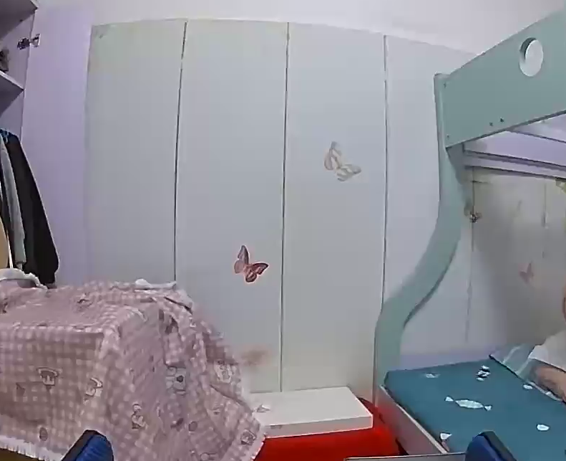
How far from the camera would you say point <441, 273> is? Depth: 5.5 ft.
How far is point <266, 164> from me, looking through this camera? Somewhere near 5.3 ft.
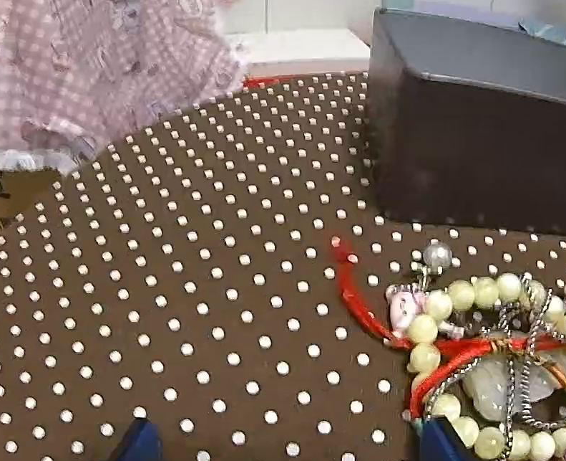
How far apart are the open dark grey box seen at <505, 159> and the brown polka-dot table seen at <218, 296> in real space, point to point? Around 0.4 ft, point to point.
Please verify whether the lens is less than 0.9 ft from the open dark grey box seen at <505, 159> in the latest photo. yes
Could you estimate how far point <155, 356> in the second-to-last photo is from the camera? 3.5 ft, roughly.
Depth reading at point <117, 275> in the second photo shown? Roughly 0.6 ft from the viewpoint.
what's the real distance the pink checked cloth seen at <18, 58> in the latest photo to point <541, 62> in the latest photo Just about 2.1 ft.
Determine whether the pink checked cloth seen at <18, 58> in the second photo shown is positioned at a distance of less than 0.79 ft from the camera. no
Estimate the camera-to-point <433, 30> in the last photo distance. Roughly 0.7 ft from the viewpoint.
